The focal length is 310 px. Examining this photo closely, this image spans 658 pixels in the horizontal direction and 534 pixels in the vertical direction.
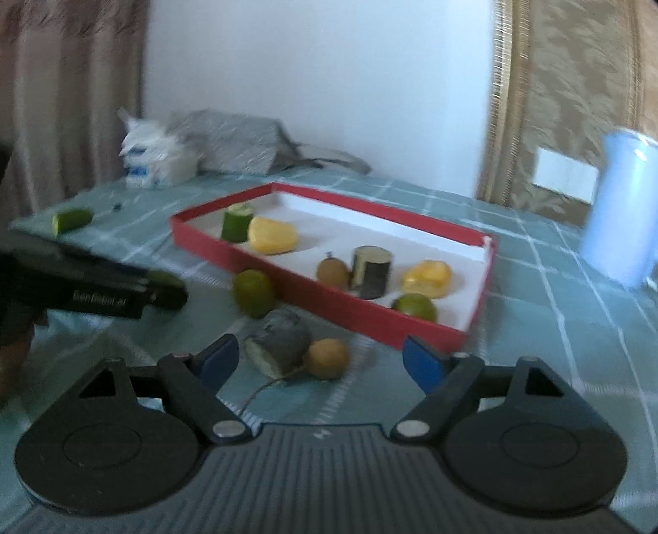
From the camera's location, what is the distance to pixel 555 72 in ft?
1.52

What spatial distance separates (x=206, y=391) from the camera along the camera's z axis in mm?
69

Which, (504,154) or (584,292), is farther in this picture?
(504,154)

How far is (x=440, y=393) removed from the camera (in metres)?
0.07

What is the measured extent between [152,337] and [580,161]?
0.84m

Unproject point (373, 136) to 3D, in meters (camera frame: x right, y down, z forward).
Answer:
(0.121, -0.348, 0.784)

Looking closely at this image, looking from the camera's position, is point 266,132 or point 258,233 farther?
point 266,132

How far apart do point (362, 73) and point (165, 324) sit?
30.64 inches

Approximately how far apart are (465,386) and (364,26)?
2.912 ft

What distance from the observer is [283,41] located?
2.424 feet

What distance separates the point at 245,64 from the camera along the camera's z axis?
31.87 inches

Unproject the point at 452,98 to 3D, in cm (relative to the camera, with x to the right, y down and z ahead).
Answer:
(31.3, -42.2, 66.6)

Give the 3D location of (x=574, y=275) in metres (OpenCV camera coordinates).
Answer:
(0.344, 0.013, 0.341)

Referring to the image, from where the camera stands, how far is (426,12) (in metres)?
0.58

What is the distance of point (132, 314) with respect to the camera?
0.16 meters

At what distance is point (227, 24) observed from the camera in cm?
75.9

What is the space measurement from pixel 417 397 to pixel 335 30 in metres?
0.88

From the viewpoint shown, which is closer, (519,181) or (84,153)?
(519,181)

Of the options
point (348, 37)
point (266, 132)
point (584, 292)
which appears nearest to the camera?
point (584, 292)

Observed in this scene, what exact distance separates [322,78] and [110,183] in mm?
614

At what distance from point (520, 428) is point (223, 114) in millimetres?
688

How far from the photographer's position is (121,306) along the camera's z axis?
0.495ft

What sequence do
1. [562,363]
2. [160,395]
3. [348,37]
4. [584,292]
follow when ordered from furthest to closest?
[348,37] > [584,292] > [562,363] > [160,395]
